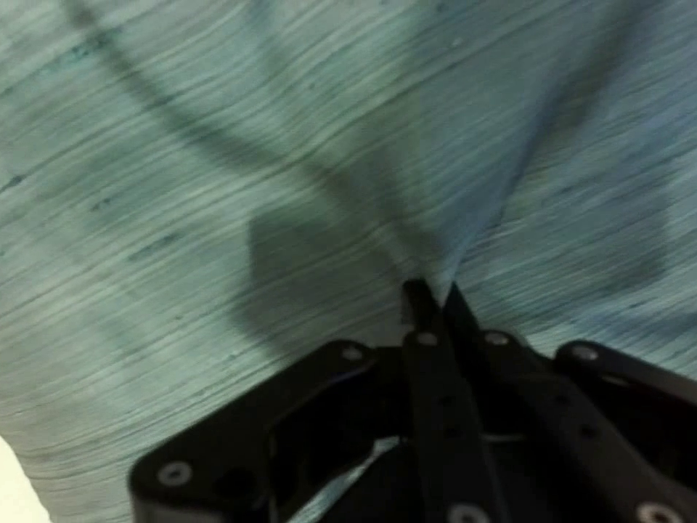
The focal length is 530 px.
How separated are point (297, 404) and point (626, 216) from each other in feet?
0.367

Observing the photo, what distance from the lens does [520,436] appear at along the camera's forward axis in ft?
0.326

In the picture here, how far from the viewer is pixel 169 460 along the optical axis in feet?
0.286

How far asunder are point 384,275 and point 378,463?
0.238 feet

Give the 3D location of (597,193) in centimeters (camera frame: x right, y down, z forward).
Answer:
(7.0, -1.9, 15.3)

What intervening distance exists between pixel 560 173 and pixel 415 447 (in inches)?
3.81

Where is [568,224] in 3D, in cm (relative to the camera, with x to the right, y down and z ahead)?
(6.3, -1.1, 15.5)

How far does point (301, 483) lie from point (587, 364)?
6.6cm

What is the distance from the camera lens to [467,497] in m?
0.072

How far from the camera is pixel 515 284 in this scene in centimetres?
15.9

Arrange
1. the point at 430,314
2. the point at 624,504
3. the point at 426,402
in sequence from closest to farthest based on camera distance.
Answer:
the point at 624,504 < the point at 426,402 < the point at 430,314

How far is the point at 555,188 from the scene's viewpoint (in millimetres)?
152

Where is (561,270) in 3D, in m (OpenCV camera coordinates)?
(0.062, 0.003, 0.158)

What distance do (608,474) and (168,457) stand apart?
2.67 inches

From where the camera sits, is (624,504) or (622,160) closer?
(624,504)

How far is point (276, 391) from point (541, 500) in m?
0.051

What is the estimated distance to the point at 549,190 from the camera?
152 millimetres

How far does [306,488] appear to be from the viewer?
108 millimetres

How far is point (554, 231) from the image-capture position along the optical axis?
0.156 meters

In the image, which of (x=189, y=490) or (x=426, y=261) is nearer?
(x=189, y=490)

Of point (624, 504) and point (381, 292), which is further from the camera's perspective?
point (381, 292)

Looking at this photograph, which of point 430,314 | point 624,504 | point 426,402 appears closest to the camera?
point 624,504

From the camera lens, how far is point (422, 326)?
135mm
